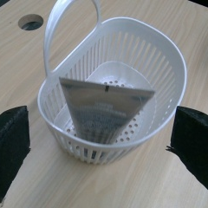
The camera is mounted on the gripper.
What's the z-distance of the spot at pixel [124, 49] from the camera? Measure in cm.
26.0
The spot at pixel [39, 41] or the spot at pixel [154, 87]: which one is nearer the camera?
spot at pixel [154, 87]
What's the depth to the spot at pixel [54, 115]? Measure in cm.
21.5
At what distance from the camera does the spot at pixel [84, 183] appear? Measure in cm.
22.5
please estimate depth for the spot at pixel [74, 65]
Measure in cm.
20.5
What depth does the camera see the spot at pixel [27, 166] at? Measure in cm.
22.6
